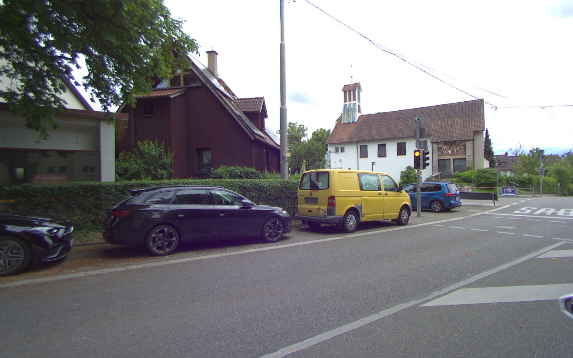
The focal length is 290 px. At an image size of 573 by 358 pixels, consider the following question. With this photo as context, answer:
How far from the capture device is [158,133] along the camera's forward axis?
15.5 meters

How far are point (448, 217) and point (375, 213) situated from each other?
4.58 metres

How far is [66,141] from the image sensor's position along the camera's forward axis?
11.8 m

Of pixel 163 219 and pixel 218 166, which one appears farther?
pixel 218 166

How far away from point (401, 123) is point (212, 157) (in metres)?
43.0

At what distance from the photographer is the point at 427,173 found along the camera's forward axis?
47.4 meters

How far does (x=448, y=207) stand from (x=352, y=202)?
34.3 feet

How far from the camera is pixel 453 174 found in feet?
125

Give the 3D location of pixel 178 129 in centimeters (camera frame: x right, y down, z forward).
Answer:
(-606, -273, 1624)

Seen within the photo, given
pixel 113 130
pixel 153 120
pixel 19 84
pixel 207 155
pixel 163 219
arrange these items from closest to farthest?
pixel 163 219 < pixel 19 84 < pixel 113 130 < pixel 153 120 < pixel 207 155

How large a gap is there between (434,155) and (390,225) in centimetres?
3956

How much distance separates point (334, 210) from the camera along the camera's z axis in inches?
348

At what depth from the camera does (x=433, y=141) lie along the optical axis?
1764 inches

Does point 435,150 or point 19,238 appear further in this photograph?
point 435,150

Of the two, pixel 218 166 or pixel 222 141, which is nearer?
pixel 218 166

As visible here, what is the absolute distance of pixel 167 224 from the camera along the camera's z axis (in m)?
6.25

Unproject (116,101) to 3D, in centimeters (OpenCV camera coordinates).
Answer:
(-510, -227, 873)

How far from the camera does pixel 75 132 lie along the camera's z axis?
11.9 meters

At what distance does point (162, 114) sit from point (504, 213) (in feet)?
57.4

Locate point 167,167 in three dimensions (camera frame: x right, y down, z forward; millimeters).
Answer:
(-5965, -630, 14507)

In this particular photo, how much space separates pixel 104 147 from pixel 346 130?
48128 millimetres

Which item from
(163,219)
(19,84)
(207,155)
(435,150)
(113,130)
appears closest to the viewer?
(163,219)

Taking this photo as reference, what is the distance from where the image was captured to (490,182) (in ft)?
112
